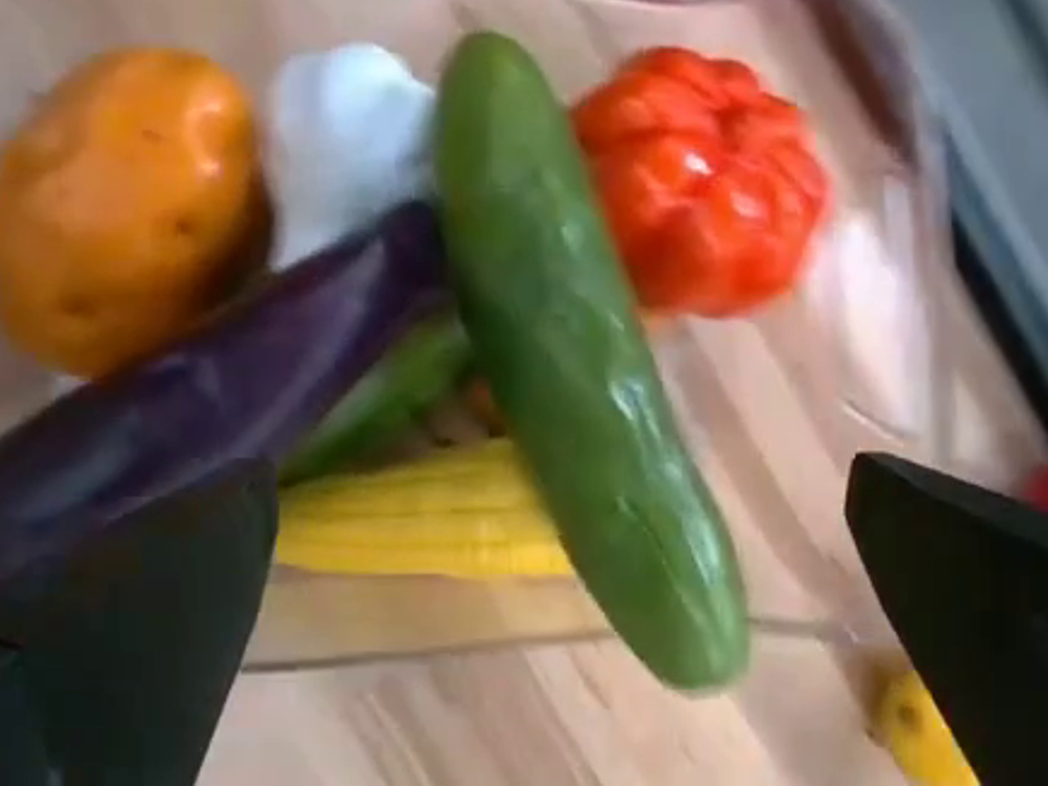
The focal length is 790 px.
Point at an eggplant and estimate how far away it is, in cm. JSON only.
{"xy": [218, 403], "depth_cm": 17.6}
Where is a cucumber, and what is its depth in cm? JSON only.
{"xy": [540, 283], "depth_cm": 17.9}
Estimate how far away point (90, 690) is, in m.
0.066
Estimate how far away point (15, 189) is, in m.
0.192
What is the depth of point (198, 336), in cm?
18.1
